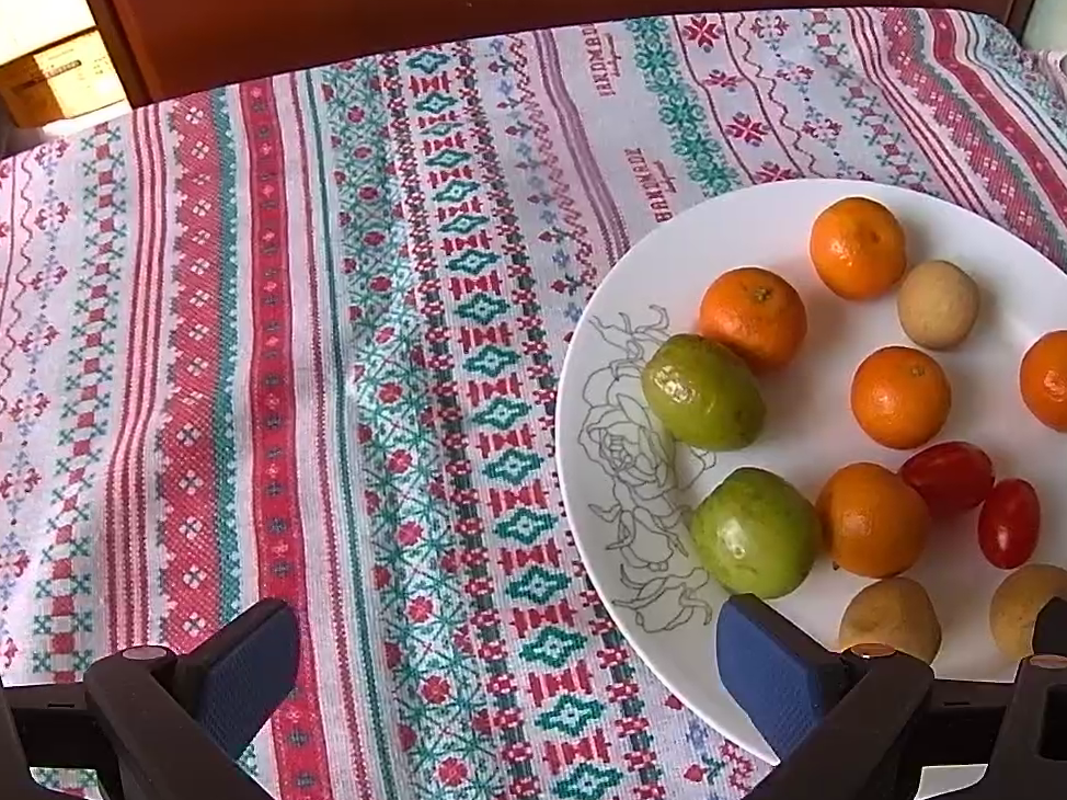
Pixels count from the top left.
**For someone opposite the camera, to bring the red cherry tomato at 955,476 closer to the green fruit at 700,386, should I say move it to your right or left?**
right

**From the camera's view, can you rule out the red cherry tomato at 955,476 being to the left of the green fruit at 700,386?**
yes

